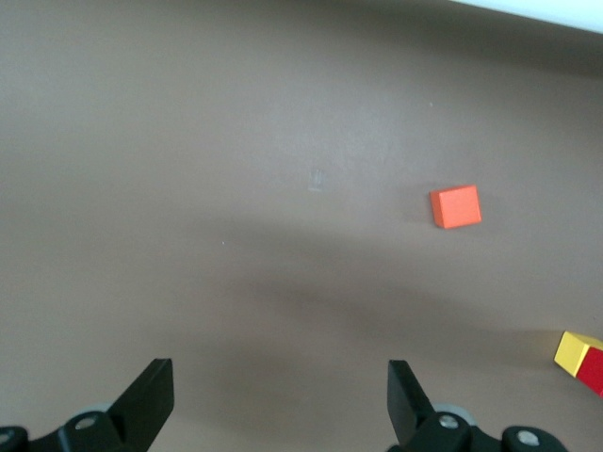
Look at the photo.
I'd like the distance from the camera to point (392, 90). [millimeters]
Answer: 513
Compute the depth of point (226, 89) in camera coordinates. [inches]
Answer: 20.9
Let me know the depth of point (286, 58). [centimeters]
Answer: 51.8
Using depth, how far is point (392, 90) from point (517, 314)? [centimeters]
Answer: 37.8
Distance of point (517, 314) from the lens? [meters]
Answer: 0.540
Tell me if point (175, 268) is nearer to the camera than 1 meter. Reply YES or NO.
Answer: YES
